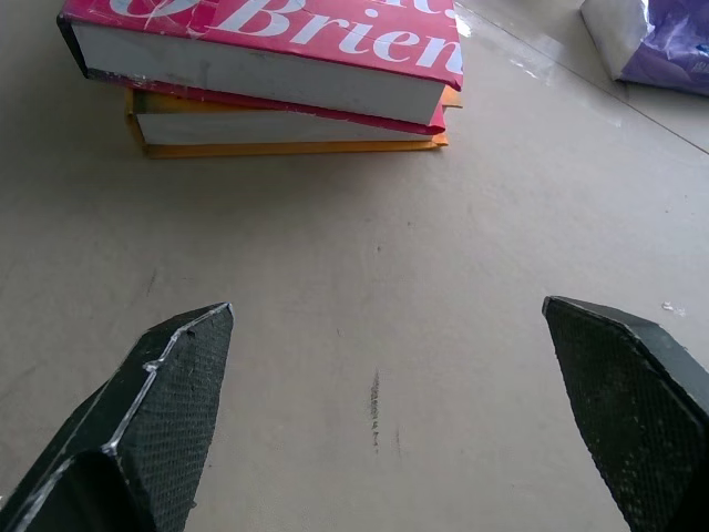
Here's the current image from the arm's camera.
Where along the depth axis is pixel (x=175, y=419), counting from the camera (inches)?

2.8 in.

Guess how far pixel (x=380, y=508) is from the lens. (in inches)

6.0 in.

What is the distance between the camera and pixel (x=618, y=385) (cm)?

7.4 cm.

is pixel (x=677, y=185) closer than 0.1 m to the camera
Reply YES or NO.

NO.

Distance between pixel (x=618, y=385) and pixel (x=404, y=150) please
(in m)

0.173 m.

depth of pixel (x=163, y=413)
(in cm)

6.7 cm.

